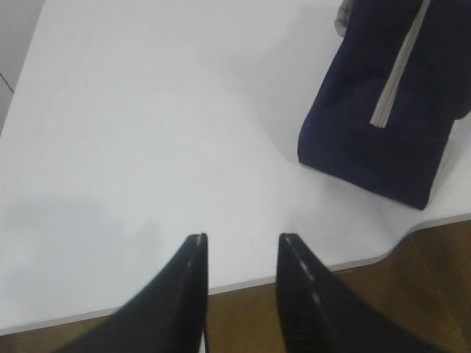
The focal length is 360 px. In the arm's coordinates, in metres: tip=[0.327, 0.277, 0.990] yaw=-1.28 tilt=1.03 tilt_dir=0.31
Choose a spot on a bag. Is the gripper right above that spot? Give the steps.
Bag: at (370, 88)
Where the gripper would land: below the picture
Offset right in the picture: about 0.103 m
Offset up in the picture: about 0.184 m
Picture right, in the arm's axes = (cos(yaw), sin(yaw)) = (cos(-1.28), sin(-1.28)) = (0.287, -0.958)
Picture up, in the arm's axes = (-sin(yaw), cos(yaw)) = (0.958, 0.287)
Move = offset right * picture right + offset up * picture up = 0.103 * (0.287, -0.958) + 0.184 * (0.958, 0.287) = (0.206, -0.046) m
New position = tip + move = (0.327, 0.277) + (0.206, -0.046) = (0.533, 0.231) m
Distance to move = sqrt(0.206^2 + (-0.046)^2) = 0.211 m
Lined up (within 0.02 m)? 0.211 >= 0.02, so no
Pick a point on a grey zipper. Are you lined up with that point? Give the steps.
Grey zipper: at (380, 118)
Where the gripper would land: below the picture
Offset right in the picture: about 0.114 m
Offset up in the picture: about 0.172 m
Picture right, in the arm's axes = (cos(yaw), sin(yaw)) = (cos(-1.28), sin(-1.28)) = (0.287, -0.958)
Picture up, in the arm's axes = (-sin(yaw), cos(yaw)) = (0.958, 0.287)
Move = offset right * picture right + offset up * picture up = 0.114 * (0.287, -0.958) + 0.172 * (0.958, 0.287) = (0.197, -0.060) m
New position = tip + move = (0.327, 0.277) + (0.197, -0.060) = (0.524, 0.217) m
Distance to move = sqrt(0.197^2 + (-0.060)^2) = 0.206 m
Lined up (within 0.02 m)? 0.206 >= 0.02, so no
